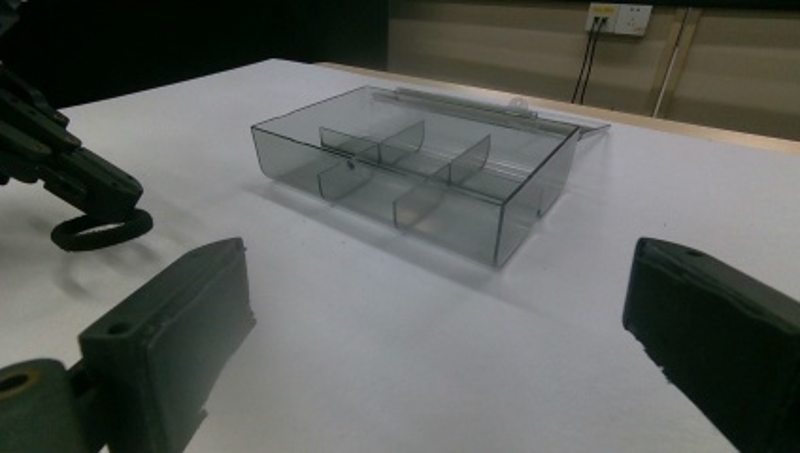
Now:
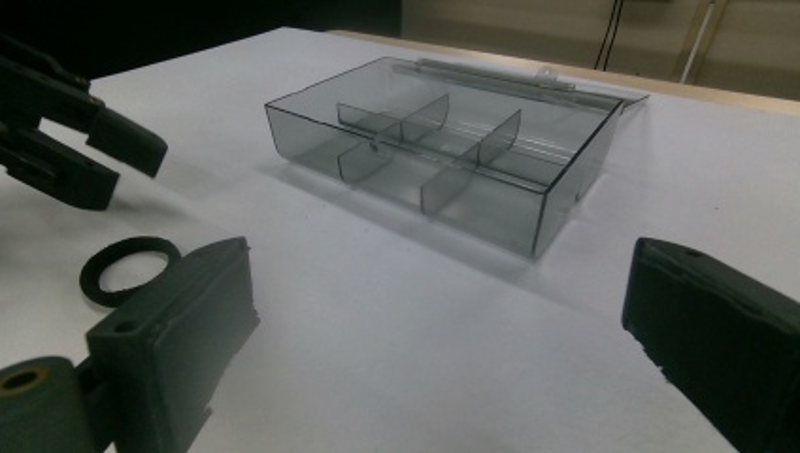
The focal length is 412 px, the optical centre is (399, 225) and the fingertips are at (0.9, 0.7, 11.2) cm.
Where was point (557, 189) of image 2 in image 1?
[514, 202]
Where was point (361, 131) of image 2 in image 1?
[342, 152]
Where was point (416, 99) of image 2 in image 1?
[394, 125]
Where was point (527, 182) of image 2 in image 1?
[489, 198]
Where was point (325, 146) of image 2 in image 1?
[307, 166]
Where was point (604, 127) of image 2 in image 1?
[561, 150]
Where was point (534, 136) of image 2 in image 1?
[503, 159]
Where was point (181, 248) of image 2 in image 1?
[168, 260]
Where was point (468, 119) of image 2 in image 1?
[443, 144]
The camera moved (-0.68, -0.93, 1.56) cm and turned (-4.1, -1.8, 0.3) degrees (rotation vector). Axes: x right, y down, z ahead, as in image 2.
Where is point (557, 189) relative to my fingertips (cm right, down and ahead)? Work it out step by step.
Match in image 1: (514, 202)
Lens distortion: small
With the camera's turn undone = (514, 202) rotated by (4.1, 1.8, -0.3) degrees = (529, 171)
Shift in x = 529 - 557 = -28 px
Pixels from centre = 529 - 399 = 130 px
Depth = (focal length · move right - pixels from centre · move ahead) / shift = (412 · (-0.68) - 130 · 1.56) / (-28) = (-280.16 - 202.8) / (-28) = -482.96 / (-28) = 17.2 cm
Right of the camera = (x - centre x) · depth / focal length = (557 - 399) · 17.2 / 412 = 6.6 cm
Down from the camera = (y - centre y) · depth / focal length = (189 - 225) · 17.2 / 412 = -1.5 cm
From the fingertips = (right, down, depth) - fingertips = (6.6, -1.5, 17.2) - (0.9, 0.7, 11.2) = (5.7, -2.2, 6.0) cm
Between the fingers? no
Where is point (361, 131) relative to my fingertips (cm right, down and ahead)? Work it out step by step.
Match in image 1: (342, 152)
Lens distortion: small
With the camera's turn undone = (342, 152) rotated by (4.1, 1.8, -0.3) degrees = (354, 122)
Shift in y = 122 - 131 = -9 px, too small to triangulate
Depth by eye ≈ 29.9 cm
Right of the camera = (x - centre x) · depth / focal length = (361 - 399) · 29.9 / 412 = -2.8 cm
Down from the camera = (y - centre y) · depth / focal length = (131 - 225) · 29.9 / 412 = -6.8 cm
From the fingertips = (right, down, depth) - fingertips = (-2.8, -6.8, 29.9) - (0.9, 0.7, 11.2) = (-3.7, -7.5, 18.7) cm
Between the fingers? no
